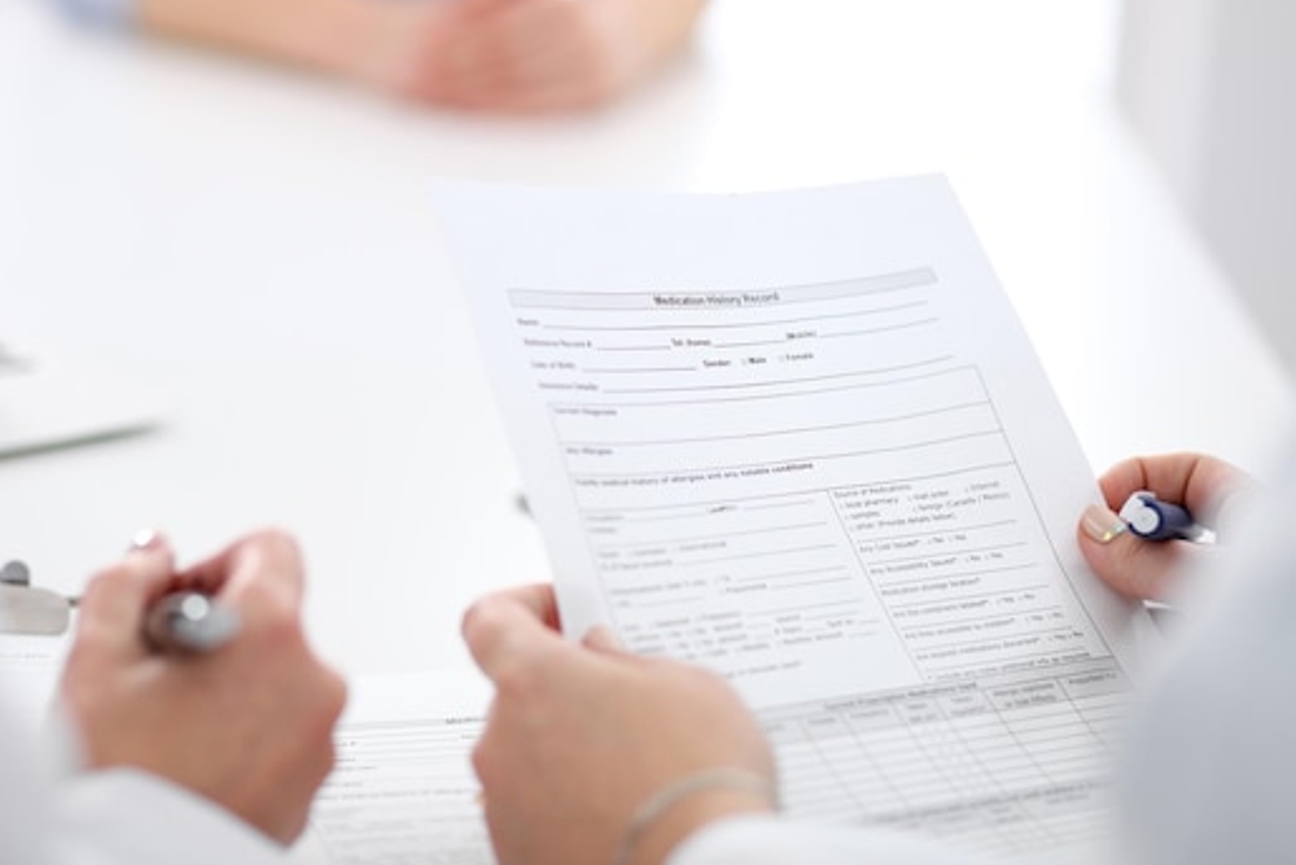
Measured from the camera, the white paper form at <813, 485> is 1108 millimeters away.
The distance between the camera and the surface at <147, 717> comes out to 999 millimeters.
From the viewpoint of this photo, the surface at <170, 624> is 1018 millimeters away.
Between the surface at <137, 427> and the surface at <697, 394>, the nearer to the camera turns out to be the surface at <697, 394>.
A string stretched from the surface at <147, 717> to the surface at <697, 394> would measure 240 millimeters.
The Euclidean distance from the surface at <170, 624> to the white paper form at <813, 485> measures 242 millimeters.
